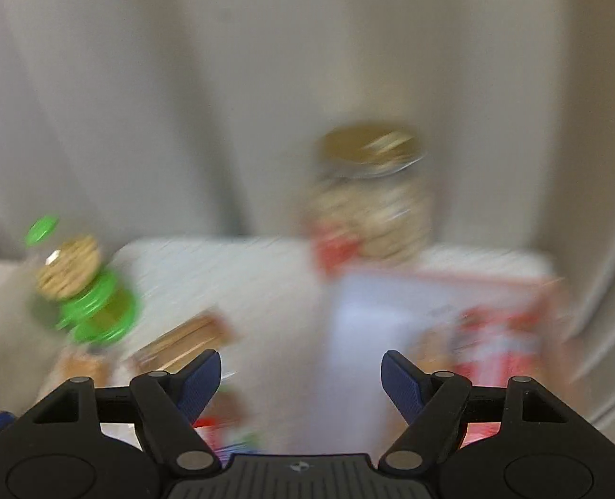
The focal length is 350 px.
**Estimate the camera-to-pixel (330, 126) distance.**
I'd estimate 0.335 m.

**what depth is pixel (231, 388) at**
Around 0.296 m.

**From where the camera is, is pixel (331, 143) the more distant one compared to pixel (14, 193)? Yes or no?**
no

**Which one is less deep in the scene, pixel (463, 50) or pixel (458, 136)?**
Pixel (463, 50) sits closer.

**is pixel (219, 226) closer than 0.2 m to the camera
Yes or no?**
no

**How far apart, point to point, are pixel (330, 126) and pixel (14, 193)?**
The distance is about 0.437 m.

